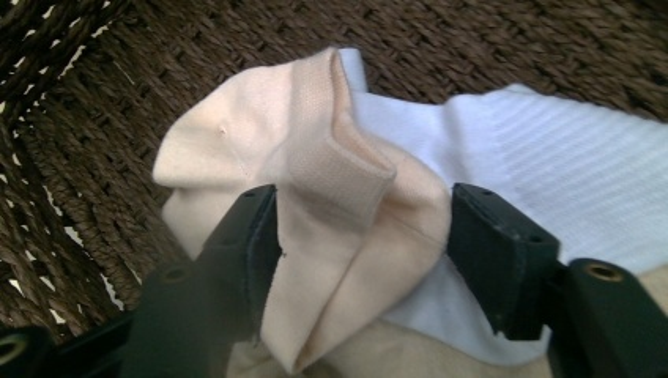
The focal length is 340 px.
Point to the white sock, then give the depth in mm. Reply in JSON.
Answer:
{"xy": [550, 158], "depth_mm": 109}

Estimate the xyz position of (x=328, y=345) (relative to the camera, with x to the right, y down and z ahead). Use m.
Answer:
(-0.002, 0.052, 0.113)

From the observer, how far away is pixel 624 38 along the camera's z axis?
0.419ft

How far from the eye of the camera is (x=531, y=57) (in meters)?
0.133

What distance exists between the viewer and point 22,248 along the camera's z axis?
12.4 cm

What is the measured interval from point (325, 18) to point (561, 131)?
0.339 feet

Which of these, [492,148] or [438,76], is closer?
[492,148]

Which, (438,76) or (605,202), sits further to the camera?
(438,76)

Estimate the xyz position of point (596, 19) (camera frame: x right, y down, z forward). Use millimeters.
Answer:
(101, -65, 130)

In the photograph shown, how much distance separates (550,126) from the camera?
109mm

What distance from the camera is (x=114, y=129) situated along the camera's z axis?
6.34 inches

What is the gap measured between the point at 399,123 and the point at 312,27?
2.37 inches

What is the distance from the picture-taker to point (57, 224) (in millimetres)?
150

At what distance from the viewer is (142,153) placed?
0.157 meters

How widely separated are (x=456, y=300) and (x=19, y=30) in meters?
0.199

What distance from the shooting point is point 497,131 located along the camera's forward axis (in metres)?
0.116

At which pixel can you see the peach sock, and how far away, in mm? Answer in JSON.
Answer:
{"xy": [314, 205], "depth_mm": 108}

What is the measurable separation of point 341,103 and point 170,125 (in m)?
0.088
